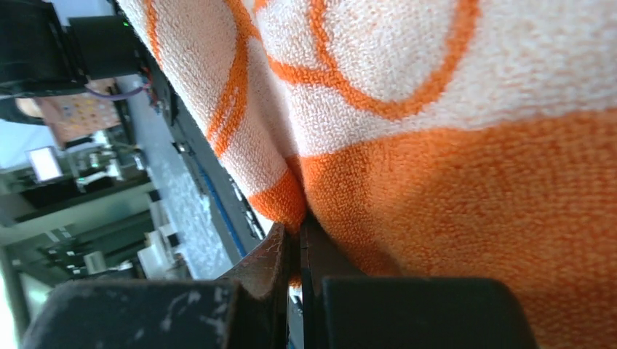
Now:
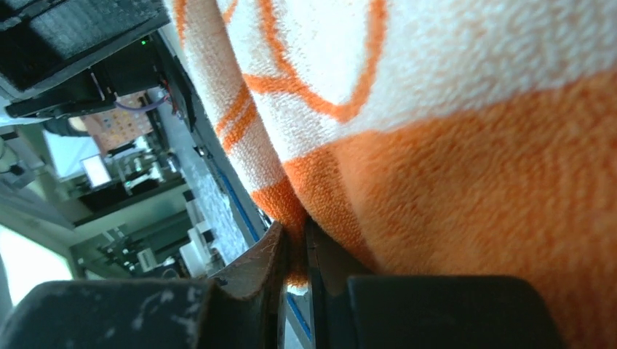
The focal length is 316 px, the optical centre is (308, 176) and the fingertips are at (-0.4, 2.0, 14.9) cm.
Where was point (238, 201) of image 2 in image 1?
[220, 202]
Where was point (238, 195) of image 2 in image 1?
[221, 196]
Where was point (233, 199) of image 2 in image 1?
[215, 201]
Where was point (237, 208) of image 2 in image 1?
[219, 210]
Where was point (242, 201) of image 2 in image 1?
[225, 203]
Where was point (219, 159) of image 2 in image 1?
[202, 157]
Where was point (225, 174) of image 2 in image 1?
[207, 174]
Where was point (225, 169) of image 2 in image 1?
[209, 168]
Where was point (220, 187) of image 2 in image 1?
[200, 188]
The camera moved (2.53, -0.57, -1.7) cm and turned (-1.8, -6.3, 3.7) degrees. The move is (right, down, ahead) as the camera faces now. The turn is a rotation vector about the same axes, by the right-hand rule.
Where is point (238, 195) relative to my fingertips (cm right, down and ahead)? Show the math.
Match in image 1: (221, 196)
Lens distortion: small
Without the rotation = (221, 196) rotated by (1.8, 6.3, -3.7) degrees = (259, 190)
Shift in x = 259 - 238 = 21 px
Pixels from centre = 259 - 308 = -49 px
Depth = (focal length * move right - pixels from centre * move ahead) / shift = (316 * 2.53 - (-49) * (-1.7)) / 21 = (799.48 - 83.3) / 21 = 716.18 / 21 = 34.1 cm
Right of the camera = (x - centre x) * depth / focal length = (238 - 308) * 34.1 / 316 = -7.6 cm
Down from the camera = (y - centre y) * depth / focal length = (195 - 176) * 34.1 / 316 = 2.1 cm
Offset = (right, down, depth) - fingertips = (-7.6, 2.1, 34.1) - (-0.4, 2.0, 14.9) = (-7.2, 0.1, 19.2) cm
If I closed now, would that point be between the fingertips? no
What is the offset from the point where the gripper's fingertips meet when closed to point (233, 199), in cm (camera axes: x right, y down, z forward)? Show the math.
Match in image 1: (215, 201)
Lens distortion: small
Without the rotation = (215, 201) rotated by (1.8, 6.3, -3.7) degrees = (253, 195)
Shift in x = 253 - 233 = 20 px
Pixels from centre = 253 - 308 = -55 px
Depth = (focal length * move right - pixels from centre * move ahead) / shift = (316 * 2.53 - (-55) * (-1.7)) / 20 = (799.48 - 93.5) / 20 = 705.98 / 20 = 35.3 cm
Right of the camera = (x - centre x) * depth / focal length = (233 - 308) * 35.3 / 316 = -8.4 cm
Down from the camera = (y - centre y) * depth / focal length = (199 - 176) * 35.3 / 316 = 2.6 cm
Offset = (right, down, depth) - fingertips = (-8.4, 2.6, 35.3) - (-0.4, 2.0, 14.9) = (-8.0, 0.6, 20.4) cm
If I closed now, would that point be between the fingertips? no
